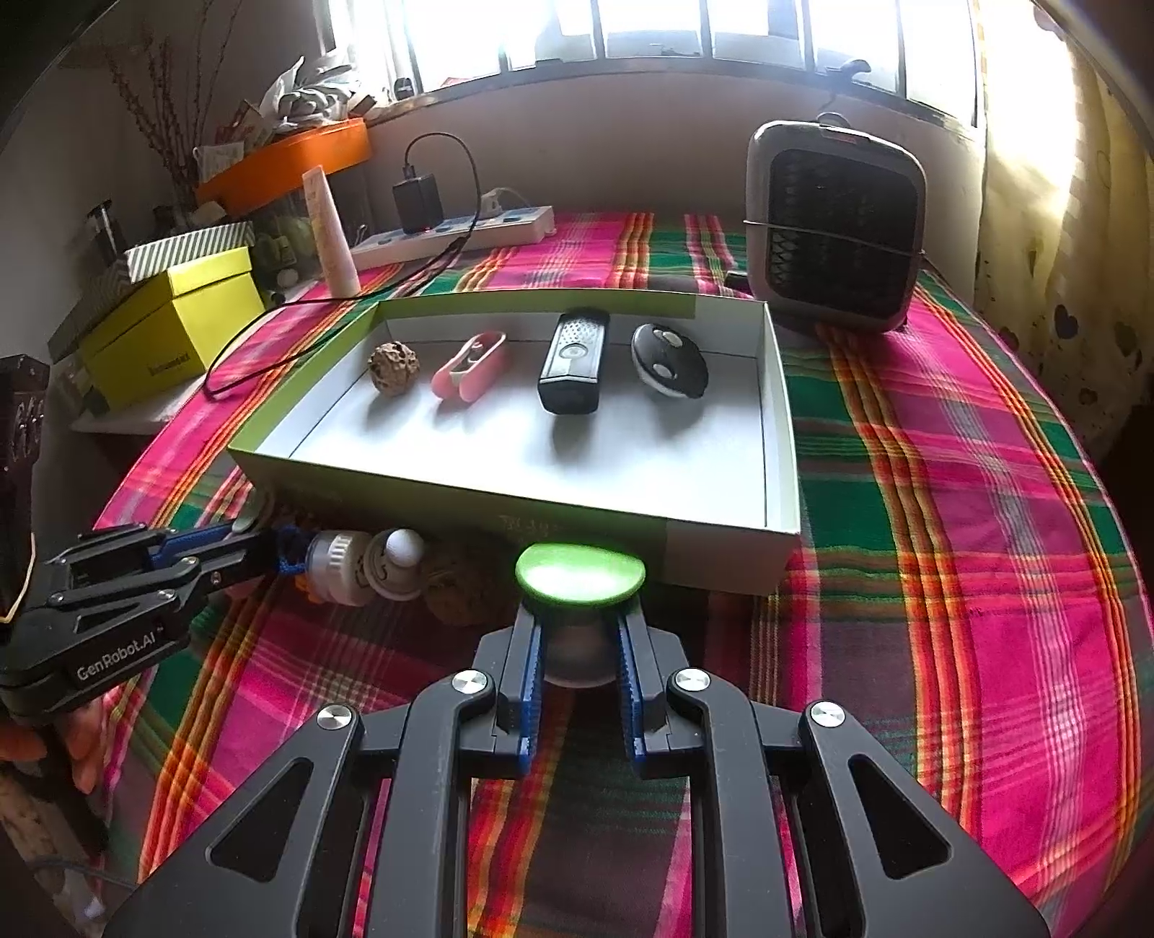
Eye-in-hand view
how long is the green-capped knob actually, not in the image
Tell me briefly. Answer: 0.032 meters, roughly.
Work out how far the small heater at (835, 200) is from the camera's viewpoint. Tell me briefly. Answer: 0.184 meters, roughly.
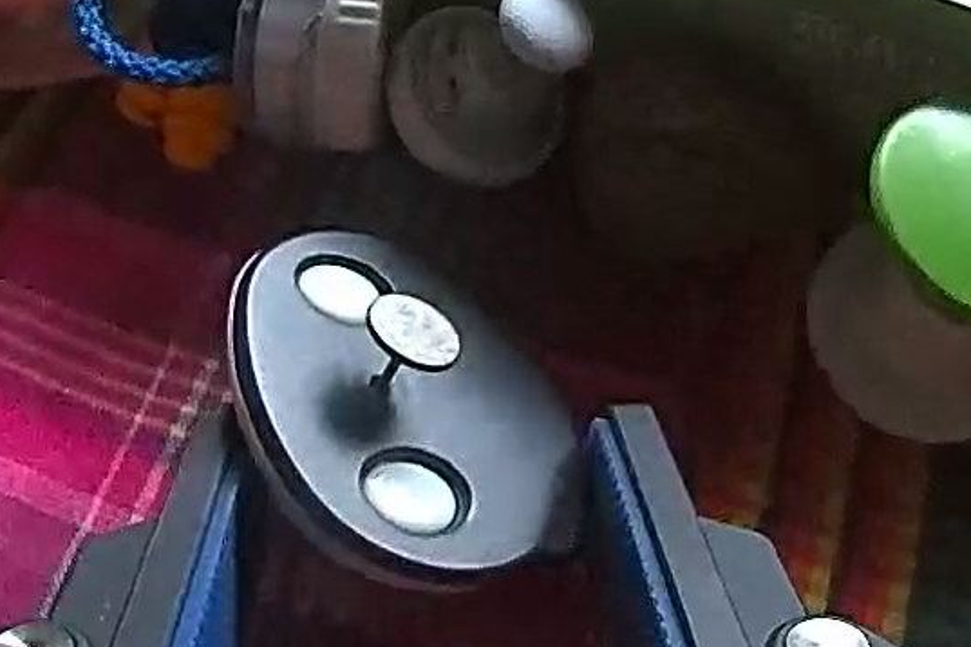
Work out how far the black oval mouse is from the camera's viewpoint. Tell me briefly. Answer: 0.111 meters, roughly.
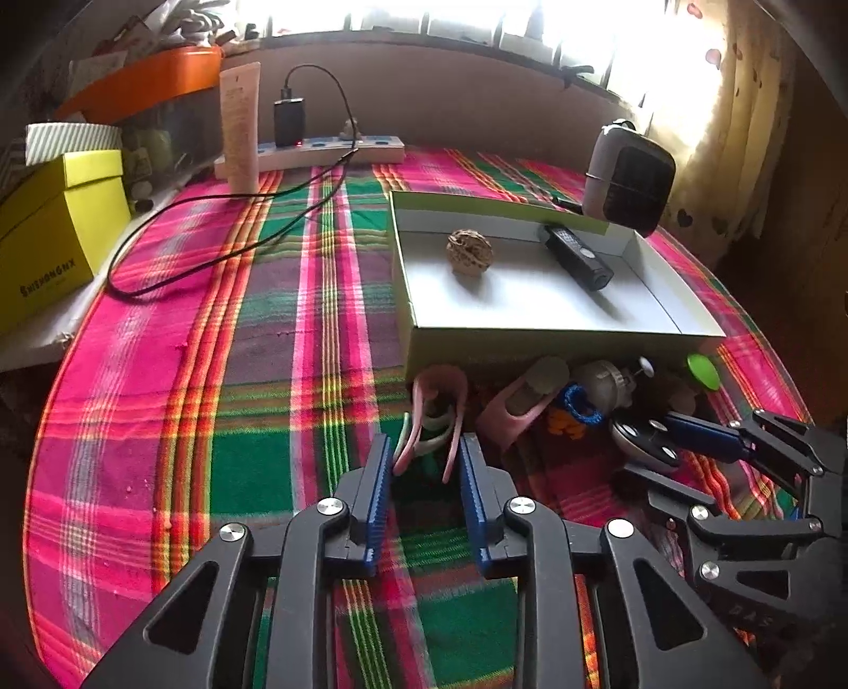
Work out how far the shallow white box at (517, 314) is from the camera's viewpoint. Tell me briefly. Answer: 0.194 meters, roughly.
